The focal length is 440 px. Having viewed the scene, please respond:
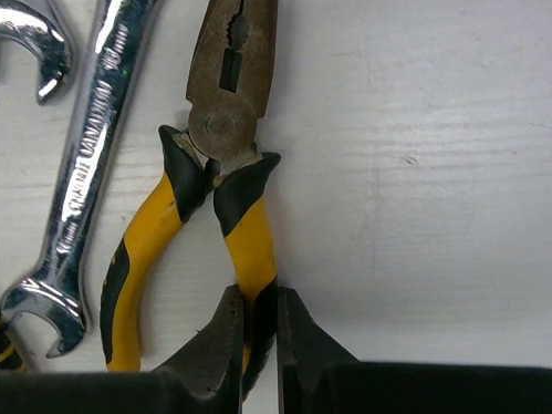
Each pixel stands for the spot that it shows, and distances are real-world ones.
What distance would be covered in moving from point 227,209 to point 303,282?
42 mm

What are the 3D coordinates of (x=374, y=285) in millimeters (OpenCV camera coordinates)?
(33, 26, 144)

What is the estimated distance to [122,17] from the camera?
0.378 ft

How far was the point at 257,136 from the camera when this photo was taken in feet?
0.419

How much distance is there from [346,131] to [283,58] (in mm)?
27

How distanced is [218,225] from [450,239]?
0.241 ft

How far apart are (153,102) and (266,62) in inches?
1.48

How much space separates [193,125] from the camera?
0.369ft

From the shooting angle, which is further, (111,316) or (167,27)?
(111,316)

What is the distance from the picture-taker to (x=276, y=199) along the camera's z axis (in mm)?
135

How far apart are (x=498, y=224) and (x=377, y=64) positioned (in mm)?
61

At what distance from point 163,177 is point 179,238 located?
2.7 cm

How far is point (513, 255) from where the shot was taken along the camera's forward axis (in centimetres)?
13.8

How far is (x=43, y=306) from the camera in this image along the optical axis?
151mm

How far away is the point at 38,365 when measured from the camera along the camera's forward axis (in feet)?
0.547

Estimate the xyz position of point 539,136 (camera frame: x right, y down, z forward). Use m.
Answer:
(0.074, -0.020, 0.124)

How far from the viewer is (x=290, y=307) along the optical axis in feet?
0.393

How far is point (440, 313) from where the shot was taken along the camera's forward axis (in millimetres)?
148

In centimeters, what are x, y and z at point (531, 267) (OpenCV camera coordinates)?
(8.2, 1.9, 13.9)

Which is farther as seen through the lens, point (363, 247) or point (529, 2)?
point (363, 247)

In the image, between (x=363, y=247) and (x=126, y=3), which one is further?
(x=363, y=247)
